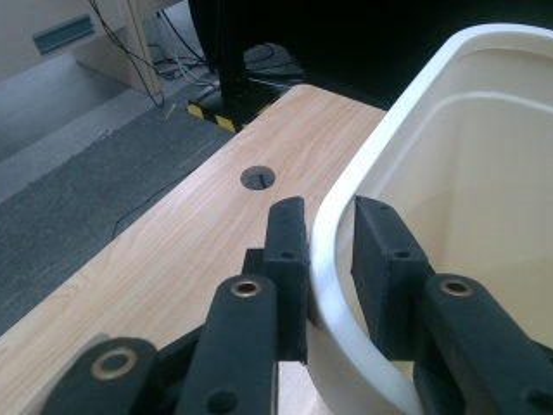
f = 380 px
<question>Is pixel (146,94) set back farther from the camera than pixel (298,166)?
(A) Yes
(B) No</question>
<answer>(A)</answer>
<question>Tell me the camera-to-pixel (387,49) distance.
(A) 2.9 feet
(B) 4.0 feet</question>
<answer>(B)</answer>
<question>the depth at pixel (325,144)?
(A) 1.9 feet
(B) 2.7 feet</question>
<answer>(A)</answer>
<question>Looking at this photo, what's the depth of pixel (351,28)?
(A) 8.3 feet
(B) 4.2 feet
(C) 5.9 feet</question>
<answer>(B)</answer>
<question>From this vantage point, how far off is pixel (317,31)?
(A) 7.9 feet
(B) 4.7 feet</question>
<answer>(B)</answer>
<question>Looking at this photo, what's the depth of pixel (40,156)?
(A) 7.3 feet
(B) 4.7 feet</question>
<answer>(B)</answer>
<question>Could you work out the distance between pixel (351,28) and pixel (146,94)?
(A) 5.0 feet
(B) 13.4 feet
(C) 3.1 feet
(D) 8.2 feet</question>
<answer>(C)</answer>
